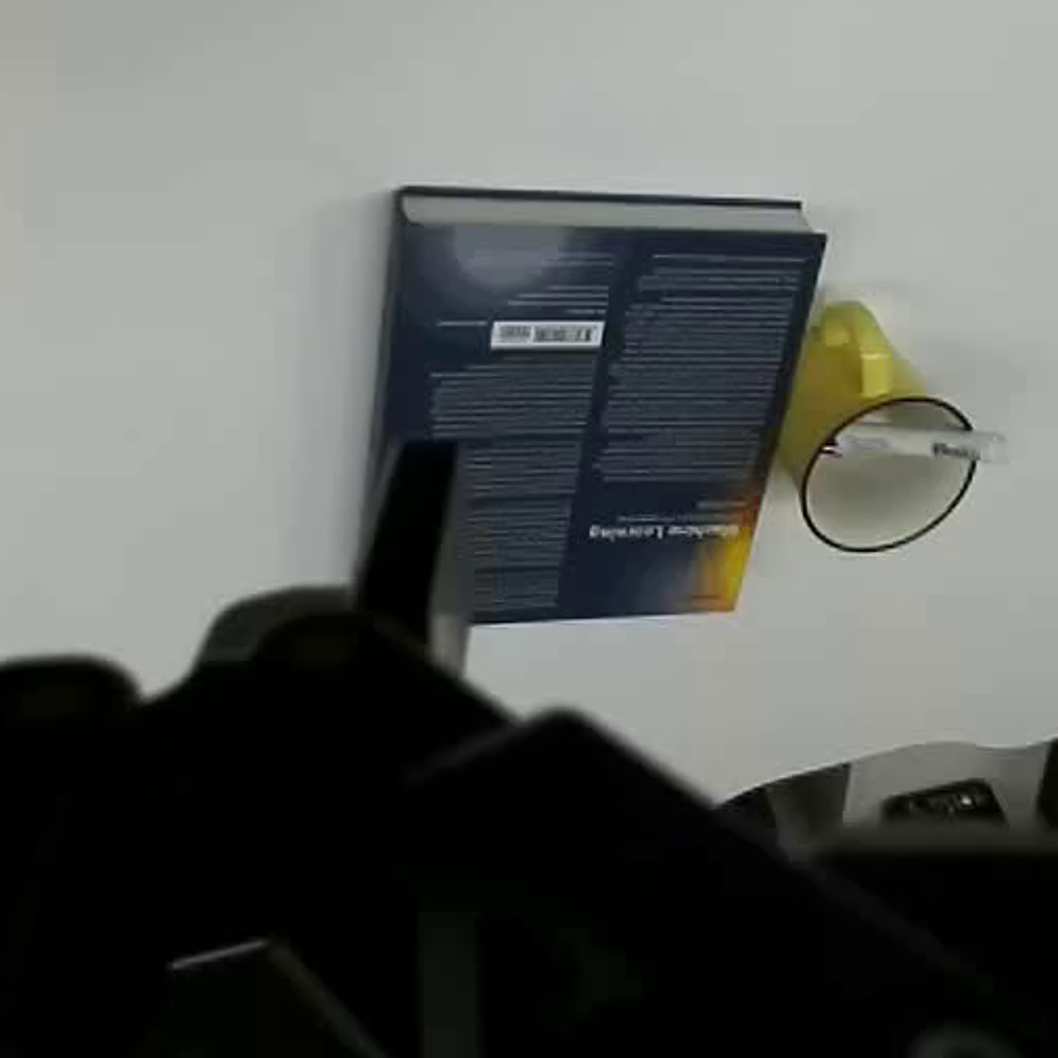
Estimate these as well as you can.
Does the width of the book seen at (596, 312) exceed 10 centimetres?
yes
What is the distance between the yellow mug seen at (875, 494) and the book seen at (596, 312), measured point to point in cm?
20.3
